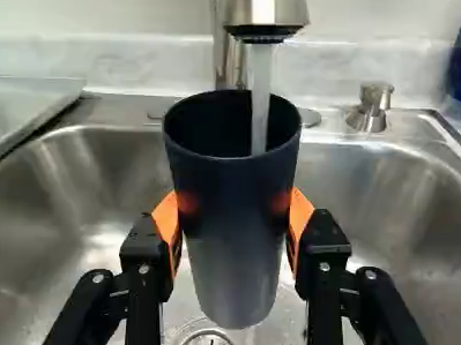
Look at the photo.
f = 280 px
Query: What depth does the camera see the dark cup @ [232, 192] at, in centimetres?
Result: 12.6 centimetres.
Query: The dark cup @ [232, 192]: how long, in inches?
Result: 6.3 inches.
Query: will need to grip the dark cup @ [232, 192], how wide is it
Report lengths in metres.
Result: 0.060 metres.
